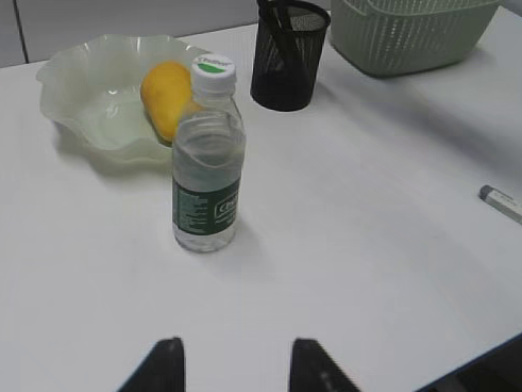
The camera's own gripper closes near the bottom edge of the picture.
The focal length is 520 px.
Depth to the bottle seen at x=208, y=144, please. 15.1 inches
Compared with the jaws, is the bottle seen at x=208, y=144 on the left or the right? left
